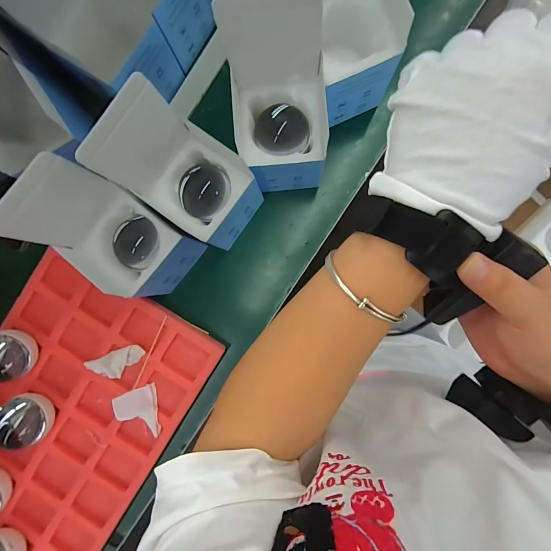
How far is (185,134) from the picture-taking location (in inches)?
15.26

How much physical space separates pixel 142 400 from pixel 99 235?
0.869ft

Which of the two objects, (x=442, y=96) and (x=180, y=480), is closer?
(x=442, y=96)

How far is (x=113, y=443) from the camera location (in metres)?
0.508

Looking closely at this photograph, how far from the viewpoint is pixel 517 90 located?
0.145 meters

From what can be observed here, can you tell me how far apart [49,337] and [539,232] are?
997 millimetres

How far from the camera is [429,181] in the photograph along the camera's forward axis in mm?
168

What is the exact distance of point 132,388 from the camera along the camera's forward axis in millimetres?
501

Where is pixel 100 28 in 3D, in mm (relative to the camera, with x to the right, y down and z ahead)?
(-244, -345, 440)

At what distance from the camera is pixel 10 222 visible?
0.322m

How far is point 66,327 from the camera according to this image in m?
0.520

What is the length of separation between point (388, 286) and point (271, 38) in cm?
28.6

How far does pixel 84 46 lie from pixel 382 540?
58.8cm

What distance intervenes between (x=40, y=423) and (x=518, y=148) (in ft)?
2.104

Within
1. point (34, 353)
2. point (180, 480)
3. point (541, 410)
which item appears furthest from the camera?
point (34, 353)

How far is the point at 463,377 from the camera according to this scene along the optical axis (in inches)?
9.86

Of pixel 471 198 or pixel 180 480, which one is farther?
pixel 180 480

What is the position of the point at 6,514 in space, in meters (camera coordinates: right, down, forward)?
(-0.434, 0.387, 0.510)

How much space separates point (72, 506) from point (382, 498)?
58.3cm

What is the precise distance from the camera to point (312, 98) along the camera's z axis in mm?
388

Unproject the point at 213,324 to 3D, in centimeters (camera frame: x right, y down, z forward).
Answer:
(-11.3, 9.0, 57.8)

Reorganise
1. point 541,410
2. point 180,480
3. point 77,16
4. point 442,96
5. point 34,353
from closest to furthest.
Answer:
point 442,96 < point 180,480 < point 541,410 < point 77,16 < point 34,353

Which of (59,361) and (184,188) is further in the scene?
(59,361)
